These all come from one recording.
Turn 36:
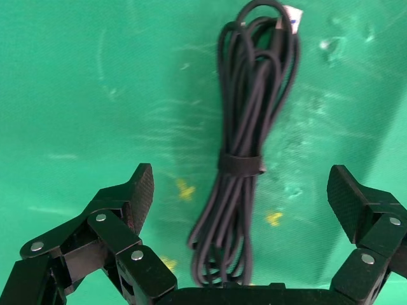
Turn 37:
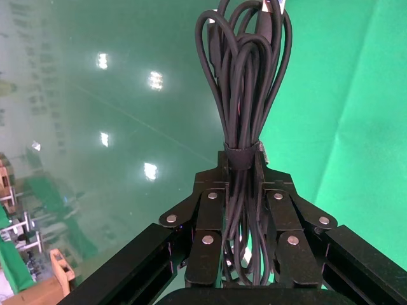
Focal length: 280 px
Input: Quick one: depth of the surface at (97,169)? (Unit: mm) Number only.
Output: 852
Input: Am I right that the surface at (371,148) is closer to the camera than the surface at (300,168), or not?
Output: Yes
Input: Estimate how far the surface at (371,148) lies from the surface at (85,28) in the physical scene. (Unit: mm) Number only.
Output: 691
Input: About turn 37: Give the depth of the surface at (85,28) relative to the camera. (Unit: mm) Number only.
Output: 699
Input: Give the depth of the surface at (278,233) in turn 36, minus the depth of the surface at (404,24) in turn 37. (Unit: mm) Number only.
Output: -67
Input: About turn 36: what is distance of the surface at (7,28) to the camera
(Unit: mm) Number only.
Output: 177
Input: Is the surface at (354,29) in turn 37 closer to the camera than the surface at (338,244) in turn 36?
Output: No
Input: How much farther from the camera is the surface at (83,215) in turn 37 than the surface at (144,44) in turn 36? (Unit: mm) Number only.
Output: 872
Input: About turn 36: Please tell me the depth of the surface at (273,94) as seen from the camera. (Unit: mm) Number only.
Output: 157
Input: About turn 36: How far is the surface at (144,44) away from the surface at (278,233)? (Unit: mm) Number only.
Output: 153
